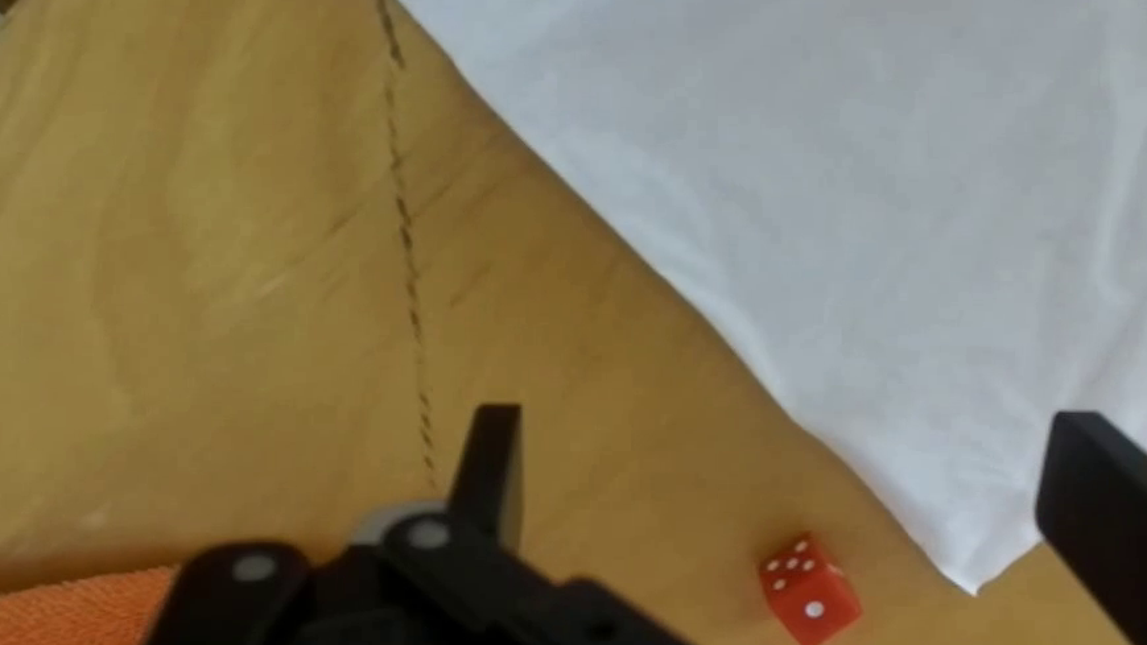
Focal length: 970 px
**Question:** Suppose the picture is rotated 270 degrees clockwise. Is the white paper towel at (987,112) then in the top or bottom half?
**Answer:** Top.

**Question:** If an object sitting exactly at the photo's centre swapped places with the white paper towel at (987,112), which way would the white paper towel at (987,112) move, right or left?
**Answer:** Left.

